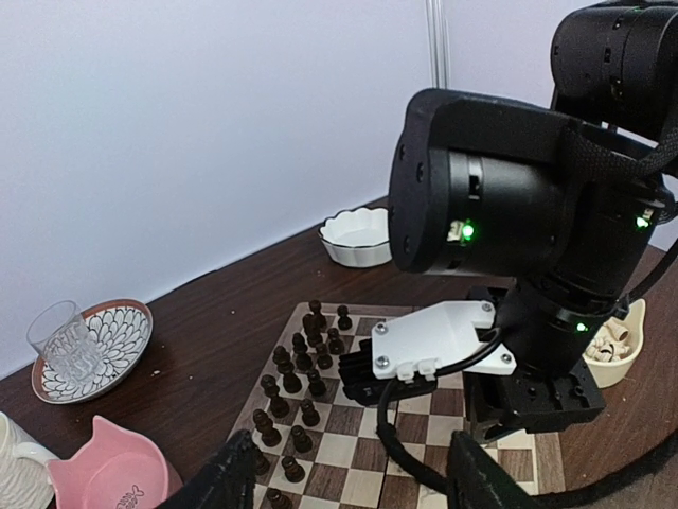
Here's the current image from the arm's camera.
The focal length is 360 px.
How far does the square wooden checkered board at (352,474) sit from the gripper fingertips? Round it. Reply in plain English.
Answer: The square wooden checkered board at (352,474) lies roughly 19 cm from the fingertips.
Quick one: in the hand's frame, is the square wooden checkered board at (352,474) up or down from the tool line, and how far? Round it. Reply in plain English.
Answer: The up/down offset of the square wooden checkered board at (352,474) from the tool axis, in the tool frame, is 16 cm down.
